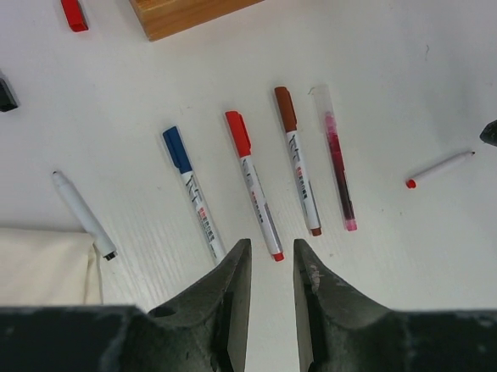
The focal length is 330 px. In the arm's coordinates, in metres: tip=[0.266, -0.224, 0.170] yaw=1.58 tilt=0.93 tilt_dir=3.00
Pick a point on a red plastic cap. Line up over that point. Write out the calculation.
Red plastic cap: at (74, 19)
Spot straight below the gripper: (238, 230)
Offset right in the picture: about -0.133 m
Offset up in the picture: about 0.172 m
Picture right, in the arm's axes = (cos(yaw), sin(yaw)) = (cos(1.58), sin(1.58)) = (-0.009, 1.000)
Picture up, in the arm's axes = (-sin(yaw), cos(yaw)) = (-1.000, -0.009)
Move = offset right * picture right + offset up * picture up = -0.133 * (-0.009, 1.000) + 0.172 * (-1.000, -0.009) = (-0.171, -0.135) m
Target = tip + move = (0.266, -0.224) + (-0.171, -0.135) = (0.095, -0.359) m
Distance to move = sqrt((-0.171)^2 + (-0.135)^2) = 0.218 m
Lined up before the move (within 0.02 m)? 0.218 >= 0.02, so no
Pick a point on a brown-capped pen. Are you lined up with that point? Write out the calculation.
Brown-capped pen: at (282, 92)
Spot straight below the gripper: (238, 230)
Offset right in the picture: about 0.038 m
Offset up in the picture: about 0.126 m
Picture right, in the arm's axes = (cos(yaw), sin(yaw)) = (cos(1.58), sin(1.58)) = (-0.009, 1.000)
Picture up, in the arm's axes = (-sin(yaw), cos(yaw)) = (-1.000, -0.009)
Move = offset right * picture right + offset up * picture up = 0.038 * (-0.009, 1.000) + 0.126 * (-1.000, -0.009) = (-0.126, 0.037) m
Target = tip + move = (0.266, -0.224) + (-0.126, 0.037) = (0.140, -0.187) m
Distance to move = sqrt((-0.126)^2 + 0.037^2) = 0.131 m
Lined up (within 0.02 m)? 0.131 >= 0.02, so no
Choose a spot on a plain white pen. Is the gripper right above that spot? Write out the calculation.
Plain white pen: at (66, 190)
Spot straight below the gripper: (238, 230)
Offset right in the picture: about -0.140 m
Offset up in the picture: about 0.035 m
Picture right, in the arm's axes = (cos(yaw), sin(yaw)) = (cos(1.58), sin(1.58)) = (-0.009, 1.000)
Picture up, in the arm's axes = (-sin(yaw), cos(yaw)) = (-1.000, -0.009)
Move = offset right * picture right + offset up * picture up = -0.140 * (-0.009, 1.000) + 0.035 * (-1.000, -0.009) = (-0.034, -0.140) m
Target = tip + move = (0.266, -0.224) + (-0.034, -0.140) = (0.232, -0.364) m
Distance to move = sqrt((-0.034)^2 + (-0.140)^2) = 0.144 m
Lined up (within 0.02 m)? 0.144 >= 0.02, so no
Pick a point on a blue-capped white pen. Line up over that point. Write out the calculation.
Blue-capped white pen: at (172, 137)
Spot straight below the gripper: (238, 230)
Offset right in the picture: about -0.057 m
Offset up in the picture: about 0.081 m
Picture right, in the arm's axes = (cos(yaw), sin(yaw)) = (cos(1.58), sin(1.58)) = (-0.009, 1.000)
Picture up, in the arm's axes = (-sin(yaw), cos(yaw)) = (-1.000, -0.009)
Move = offset right * picture right + offset up * picture up = -0.057 * (-0.009, 1.000) + 0.081 * (-1.000, -0.009) = (-0.080, -0.058) m
Target = tip + move = (0.266, -0.224) + (-0.080, -0.058) = (0.186, -0.282) m
Distance to move = sqrt((-0.080)^2 + (-0.058)^2) = 0.099 m
Lined up before the move (within 0.02 m)? 0.099 >= 0.02, so no
